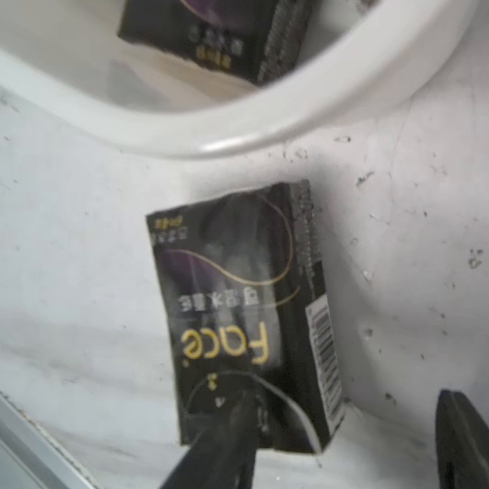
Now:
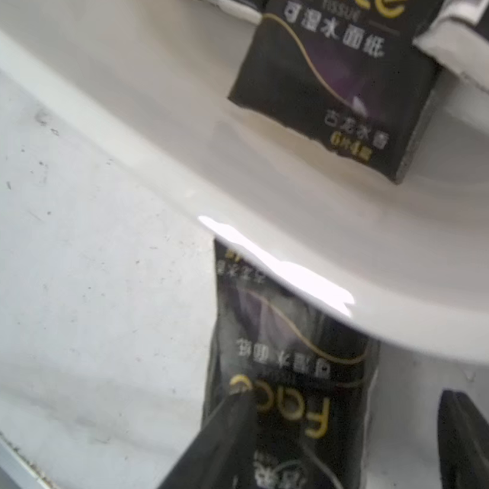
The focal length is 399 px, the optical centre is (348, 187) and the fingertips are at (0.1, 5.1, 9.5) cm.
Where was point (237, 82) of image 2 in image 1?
[123, 19]
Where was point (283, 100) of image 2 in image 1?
[158, 28]
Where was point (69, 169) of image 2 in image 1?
[28, 140]
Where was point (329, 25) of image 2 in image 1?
out of view
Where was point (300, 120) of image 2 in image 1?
[173, 43]
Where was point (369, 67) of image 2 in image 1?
out of view
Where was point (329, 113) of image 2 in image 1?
[191, 30]
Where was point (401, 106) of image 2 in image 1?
[252, 13]
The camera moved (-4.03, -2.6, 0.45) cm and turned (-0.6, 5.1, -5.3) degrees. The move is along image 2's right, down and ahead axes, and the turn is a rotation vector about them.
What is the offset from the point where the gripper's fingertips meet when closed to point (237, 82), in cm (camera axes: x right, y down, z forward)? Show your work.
Match in image 1: (123, 19)
Lens distortion: small
Corrected for the turn = (123, 19) rotated by (0.6, -5.1, 5.3) degrees = (91, -18)
Shift in x = 91 - 237 = -146 px
Pixels from centre = 91 - 348 = -257 px
Depth = (focal length * move right - pixels from centre * move ahead) / shift = (399 * (-4.03) - (-257) * 0.45) / (-146) = (-1607.97 - (-115.65)) / (-146) = -1492.32 / (-146) = 10.2 cm
Right of the camera ~ -2.8 cm
Down from the camera ~ -2.5 cm
Offset = (right, down, depth) - fingertips = (-2.8, -2.5, 10.2) - (0.1, 5.1, 9.5) = (-2.9, -7.6, 0.7) cm
Between the fingers? no
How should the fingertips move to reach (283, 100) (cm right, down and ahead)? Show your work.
Match in image 1: (158, 28)
Lens distortion: small
Corrected for the turn = (158, 28) rotated by (0.6, -5.1, 5.3) degrees = (128, -4)
Shift in x = 128 - 283 = -155 px
Pixels from centre = 128 - 348 = -220 px
Depth = (focal length * move right - pixels from centre * move ahead) / shift = (399 * (-4.03) - (-220) * 0.45) / (-155) = (-1607.97 - (-99)) / (-155) = -1508.97 / (-155) = 9.7 cm
Right of the camera = (x - centre x) * depth / focal length = (283 - 348) * 9.7 / 399 = -1.6 cm
Down from the camera = (y - centre y) * depth / focal length = (100 - 187) * 9.7 / 399 = -2.1 cm
Offset = (right, down, depth) - fingertips = (-1.6, -2.1, 9.7) - (0.1, 5.1, 9.5) = (-1.7, -7.2, 0.2) cm
Between the fingers? no
